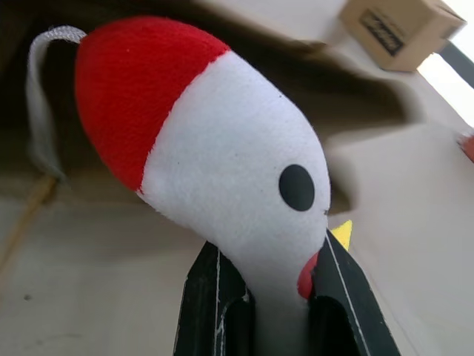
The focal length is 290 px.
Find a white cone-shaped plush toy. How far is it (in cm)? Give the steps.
Pixel: (188, 125)
Edge pixels: (112, 23), (310, 272)
Size in the image = sqrt((310 - 112)^2 + (272 - 23)^2) = 318 px
True size: about 6.9 cm
Distance from the camera = focal length * true size / size in the image = 290 * 6.9 / 318 = 6.3 cm
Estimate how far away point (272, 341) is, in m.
0.062
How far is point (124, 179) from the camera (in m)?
0.065
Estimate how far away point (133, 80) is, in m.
0.061
